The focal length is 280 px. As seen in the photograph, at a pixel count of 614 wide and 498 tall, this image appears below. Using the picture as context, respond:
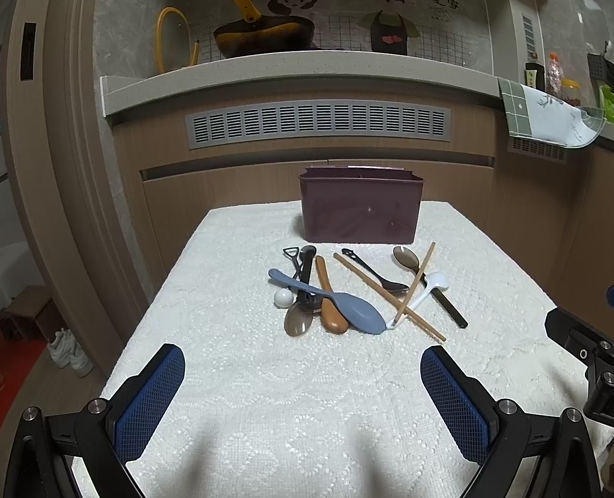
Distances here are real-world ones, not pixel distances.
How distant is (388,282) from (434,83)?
46.3cm

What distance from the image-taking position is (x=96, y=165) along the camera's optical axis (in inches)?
17.86

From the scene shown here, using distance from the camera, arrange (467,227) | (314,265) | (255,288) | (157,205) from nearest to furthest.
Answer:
(255,288), (314,265), (467,227), (157,205)

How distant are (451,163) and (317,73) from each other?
372 mm

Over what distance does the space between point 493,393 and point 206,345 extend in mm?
277

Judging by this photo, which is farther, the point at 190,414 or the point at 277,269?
the point at 277,269

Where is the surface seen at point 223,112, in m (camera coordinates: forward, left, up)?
(0.522, 0.174, 0.292)

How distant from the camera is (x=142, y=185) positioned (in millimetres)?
582

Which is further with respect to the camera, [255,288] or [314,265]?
[314,265]

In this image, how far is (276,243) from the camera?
445 millimetres

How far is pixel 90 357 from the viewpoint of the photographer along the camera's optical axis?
505 millimetres

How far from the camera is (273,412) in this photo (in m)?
0.190

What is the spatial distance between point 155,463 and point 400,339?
0.808 feet

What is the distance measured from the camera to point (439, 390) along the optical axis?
85mm

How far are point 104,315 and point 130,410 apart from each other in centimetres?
70.2

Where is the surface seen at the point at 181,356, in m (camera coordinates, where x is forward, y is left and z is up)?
(0.101, 0.052, -0.044)

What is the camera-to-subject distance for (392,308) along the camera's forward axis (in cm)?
29.6

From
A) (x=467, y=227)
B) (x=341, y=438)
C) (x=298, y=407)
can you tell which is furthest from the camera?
(x=467, y=227)

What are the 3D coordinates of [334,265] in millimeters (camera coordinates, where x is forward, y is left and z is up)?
(383, -38, -22)

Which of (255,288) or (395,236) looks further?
(395,236)

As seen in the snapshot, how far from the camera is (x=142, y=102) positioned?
46.9cm

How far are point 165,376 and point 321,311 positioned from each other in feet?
0.686

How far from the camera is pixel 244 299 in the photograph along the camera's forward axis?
1.053 feet
